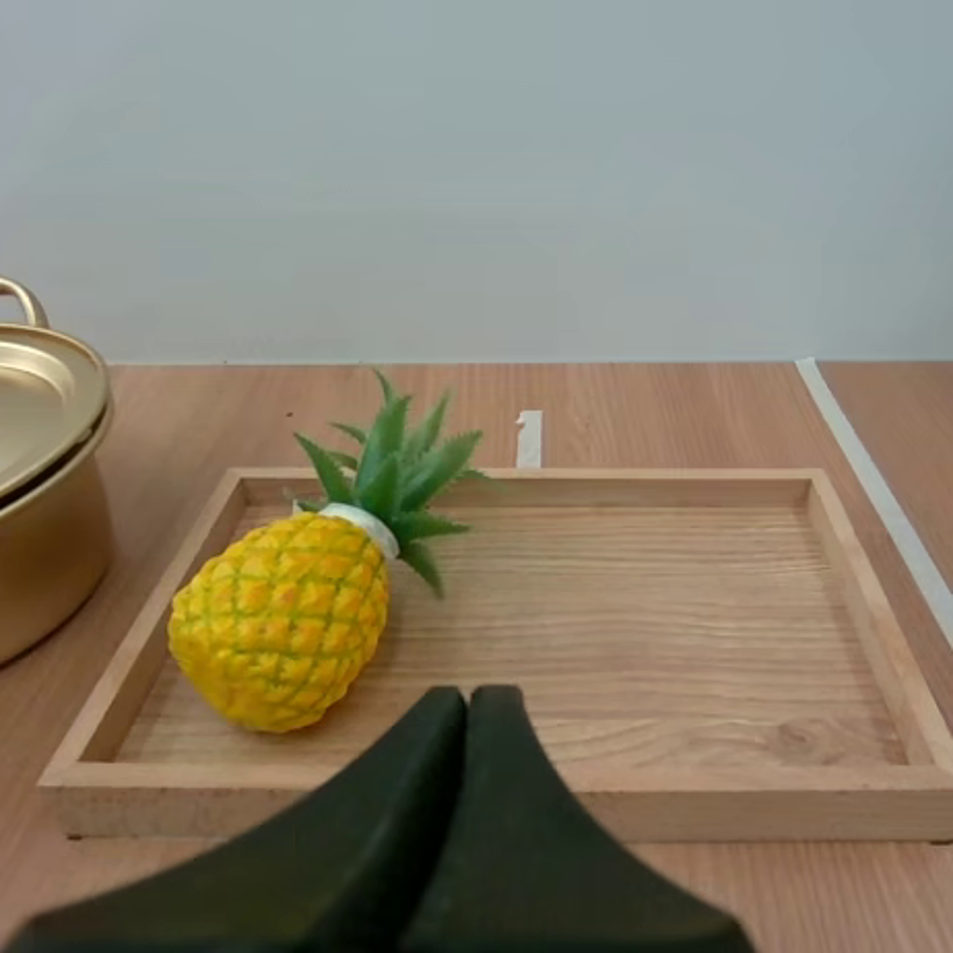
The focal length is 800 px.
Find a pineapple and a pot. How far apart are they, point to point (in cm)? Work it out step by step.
Pineapple: at (279, 619), depth: about 22.4 cm
Pot: at (5, 403), depth: about 30.2 cm
Difference across the image: about 15.1 cm
Depth difference = 30.2 - 22.4 = 7.8 cm
Straight-line distance = sqrt(difference across the image^2 + depth difference^2) = sqrt(15.1^2 + 7.8^2) = 17.0 cm
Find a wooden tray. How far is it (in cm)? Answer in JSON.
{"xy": [692, 623], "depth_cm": 29.4}
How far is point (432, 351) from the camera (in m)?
0.48
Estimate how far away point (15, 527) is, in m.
0.26
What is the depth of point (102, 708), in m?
0.24
